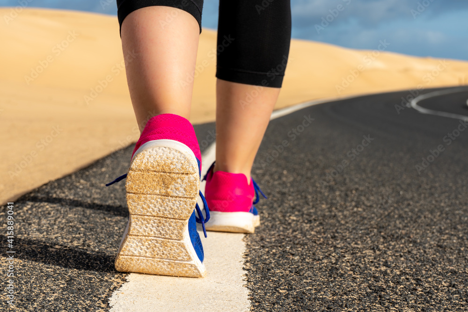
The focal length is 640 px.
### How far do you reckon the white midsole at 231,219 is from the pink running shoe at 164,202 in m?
0.220

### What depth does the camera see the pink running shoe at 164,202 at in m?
0.740

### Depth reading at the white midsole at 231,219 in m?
0.942

